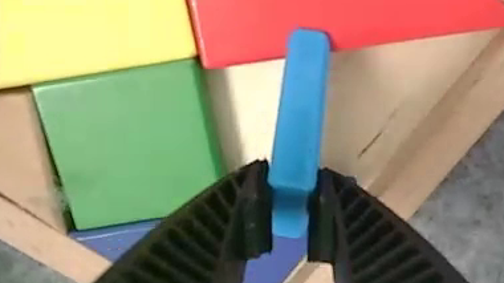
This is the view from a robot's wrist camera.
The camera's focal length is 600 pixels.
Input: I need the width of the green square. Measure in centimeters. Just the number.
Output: 3.6
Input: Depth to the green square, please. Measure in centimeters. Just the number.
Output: 13.2
